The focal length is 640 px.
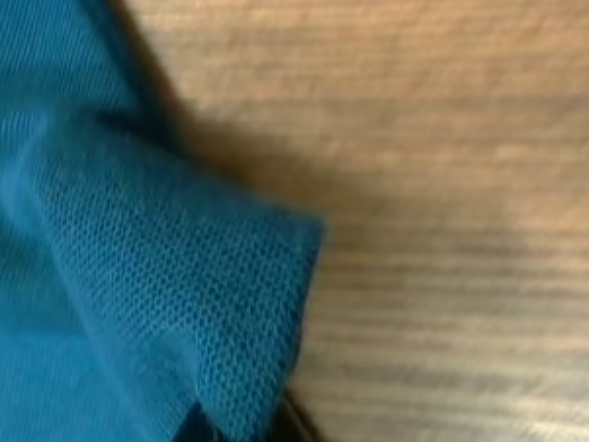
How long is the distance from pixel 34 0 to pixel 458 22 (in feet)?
0.27

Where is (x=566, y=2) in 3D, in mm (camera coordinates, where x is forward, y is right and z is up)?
(114, 48, 39)

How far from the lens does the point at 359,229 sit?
12.3 cm

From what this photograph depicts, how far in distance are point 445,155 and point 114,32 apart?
6.8cm

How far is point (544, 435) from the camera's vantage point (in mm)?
126

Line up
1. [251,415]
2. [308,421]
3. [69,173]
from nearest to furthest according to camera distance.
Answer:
1. [251,415]
2. [69,173]
3. [308,421]

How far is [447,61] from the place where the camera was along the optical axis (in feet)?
0.39

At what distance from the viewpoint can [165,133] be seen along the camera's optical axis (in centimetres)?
12.3

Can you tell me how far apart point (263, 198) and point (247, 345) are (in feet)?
0.13

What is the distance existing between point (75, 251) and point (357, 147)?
0.06 m

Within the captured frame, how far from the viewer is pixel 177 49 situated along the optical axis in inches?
4.79

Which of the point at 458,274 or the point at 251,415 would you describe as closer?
the point at 251,415

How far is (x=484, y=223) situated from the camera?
0.397ft

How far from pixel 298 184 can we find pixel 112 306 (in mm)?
43

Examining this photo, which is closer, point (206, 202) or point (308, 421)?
point (206, 202)

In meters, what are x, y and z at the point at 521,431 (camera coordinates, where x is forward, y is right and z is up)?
(0.126, 0.043, -0.040)

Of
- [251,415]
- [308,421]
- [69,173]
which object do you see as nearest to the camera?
[251,415]

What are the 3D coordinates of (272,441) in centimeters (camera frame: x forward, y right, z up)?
(7.6, -0.3, -2.6)

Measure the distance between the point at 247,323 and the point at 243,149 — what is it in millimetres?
43

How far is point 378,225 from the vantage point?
0.403 ft

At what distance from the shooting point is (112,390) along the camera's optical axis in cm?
12.9

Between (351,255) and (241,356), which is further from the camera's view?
(351,255)

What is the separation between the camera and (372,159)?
0.12 metres
